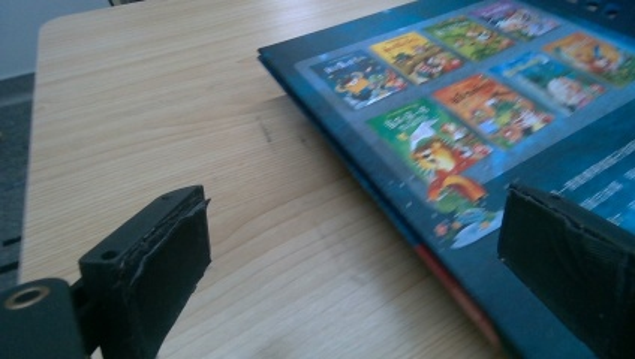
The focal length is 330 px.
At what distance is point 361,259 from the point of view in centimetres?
16.9

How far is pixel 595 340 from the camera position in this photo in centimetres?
6.5

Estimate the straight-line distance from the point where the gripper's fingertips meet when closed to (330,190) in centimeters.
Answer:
8.4

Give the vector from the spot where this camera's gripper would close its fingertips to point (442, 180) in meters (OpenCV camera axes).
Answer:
(0.047, -0.007, 0.033)

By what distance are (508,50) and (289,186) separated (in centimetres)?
16.9

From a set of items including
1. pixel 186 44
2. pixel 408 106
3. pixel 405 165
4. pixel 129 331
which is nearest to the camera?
pixel 129 331

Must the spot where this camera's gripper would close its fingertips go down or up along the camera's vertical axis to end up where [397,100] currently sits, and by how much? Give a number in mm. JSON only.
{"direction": "up", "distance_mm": 52}

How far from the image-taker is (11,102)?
4.019ft

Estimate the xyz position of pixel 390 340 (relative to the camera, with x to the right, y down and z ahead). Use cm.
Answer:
(3.2, 7.2, 14.5)

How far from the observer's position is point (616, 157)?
0.153 meters

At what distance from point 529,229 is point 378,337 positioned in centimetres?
9.1

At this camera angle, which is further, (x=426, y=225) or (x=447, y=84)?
(x=447, y=84)

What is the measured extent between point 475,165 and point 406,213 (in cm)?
4.5

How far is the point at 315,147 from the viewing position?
0.221 m

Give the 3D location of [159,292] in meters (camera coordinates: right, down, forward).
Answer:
(-0.034, 0.024, 0.070)

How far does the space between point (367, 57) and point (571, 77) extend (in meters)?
0.121

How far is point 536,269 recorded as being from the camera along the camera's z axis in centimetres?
7.9

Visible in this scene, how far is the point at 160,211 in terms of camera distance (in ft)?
0.248

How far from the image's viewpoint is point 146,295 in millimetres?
65

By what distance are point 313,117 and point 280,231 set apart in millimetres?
66

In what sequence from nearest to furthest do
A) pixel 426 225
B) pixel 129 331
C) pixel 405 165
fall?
1. pixel 129 331
2. pixel 426 225
3. pixel 405 165

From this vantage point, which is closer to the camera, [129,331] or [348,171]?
[129,331]

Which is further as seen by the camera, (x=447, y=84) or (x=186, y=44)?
(x=186, y=44)

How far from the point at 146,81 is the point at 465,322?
290 millimetres

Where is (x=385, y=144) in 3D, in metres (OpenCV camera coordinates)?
(0.034, -0.018, 0.163)

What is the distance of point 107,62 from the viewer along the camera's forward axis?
0.295 metres

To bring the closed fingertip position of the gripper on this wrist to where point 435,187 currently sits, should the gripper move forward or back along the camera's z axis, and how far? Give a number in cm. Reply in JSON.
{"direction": "forward", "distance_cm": 3.1}
